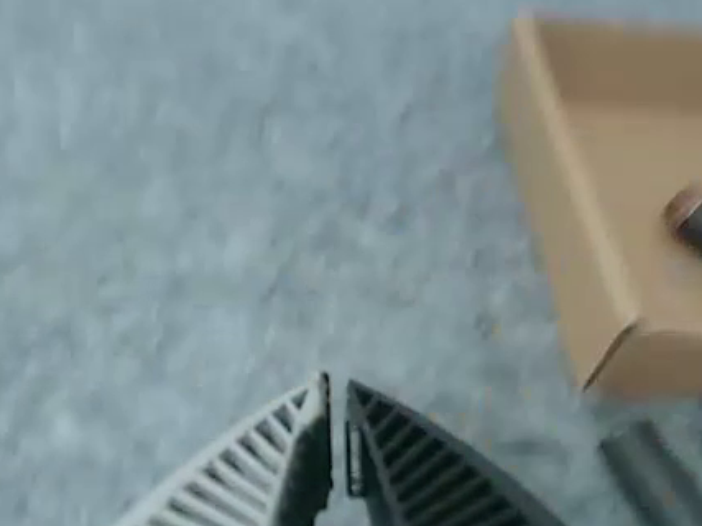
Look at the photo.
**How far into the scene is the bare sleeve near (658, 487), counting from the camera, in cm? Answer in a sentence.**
The range from the camera to the bare sleeve near (658, 487) is 18.9 centimeters.

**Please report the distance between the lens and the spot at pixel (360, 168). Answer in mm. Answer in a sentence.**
The camera sees the spot at pixel (360, 168) at a depth of 250 millimeters.

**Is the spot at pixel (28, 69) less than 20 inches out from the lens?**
Yes.

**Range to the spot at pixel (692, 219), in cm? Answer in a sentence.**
The distance between the lens and the spot at pixel (692, 219) is 25.8 centimeters.

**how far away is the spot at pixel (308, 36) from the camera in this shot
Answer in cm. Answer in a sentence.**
In camera coordinates, the spot at pixel (308, 36) has a depth of 28.9 centimeters.

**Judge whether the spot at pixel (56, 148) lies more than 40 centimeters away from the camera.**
No.

